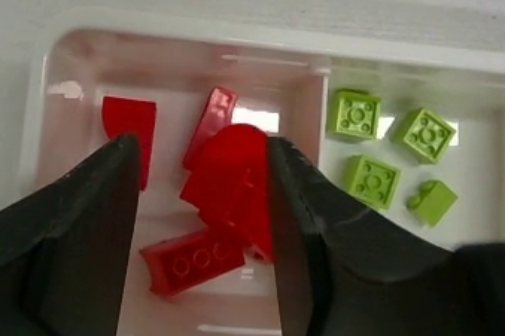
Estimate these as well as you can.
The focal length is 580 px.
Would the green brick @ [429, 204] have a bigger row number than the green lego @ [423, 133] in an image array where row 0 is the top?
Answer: Yes.
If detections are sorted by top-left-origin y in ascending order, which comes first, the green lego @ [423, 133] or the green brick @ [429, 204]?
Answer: The green lego.
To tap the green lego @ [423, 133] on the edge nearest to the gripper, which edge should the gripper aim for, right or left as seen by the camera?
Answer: Left.
